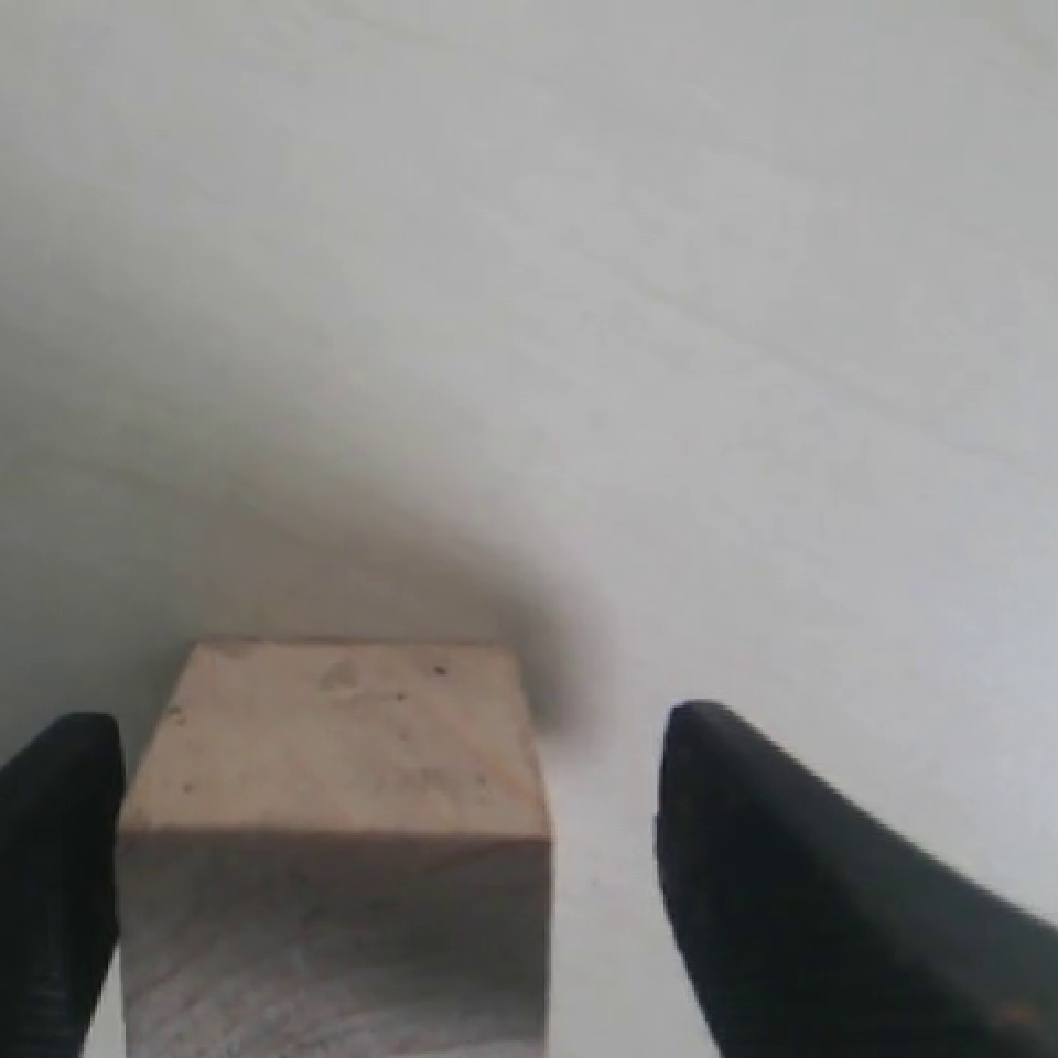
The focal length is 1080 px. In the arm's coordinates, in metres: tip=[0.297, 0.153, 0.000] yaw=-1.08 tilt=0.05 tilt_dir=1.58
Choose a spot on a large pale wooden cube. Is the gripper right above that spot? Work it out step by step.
Large pale wooden cube: pixel (336, 821)
Spot straight below the gripper: (393, 791)
Gap right in the picture ~ -0.005 m
Gap up in the picture ~ 0.012 m (measured parallel to the ground, though from here the point appears below the landing spot)
Picture right, in the arm's axes = (cos(yaw), sin(yaw)) = (cos(-1.08), sin(-1.08)) = (0.471, -0.882)
Picture up, in the arm's axes = (-sin(yaw), cos(yaw)) = (0.882, 0.471)
Move = gap right * picture right + gap up * picture up = -0.005 * (0.471, -0.882) + 0.012 * (0.882, 0.471) = (0.008, 0.010) m
Goal = tip + move = (0.297, 0.153) + (0.008, 0.010) = (0.305, 0.163) m
Length of the move = sqrt(0.008**2 + 0.010**2) = 0.013 m
Lined up (within 0.02 m)? 0.013 < 0.02, so yes
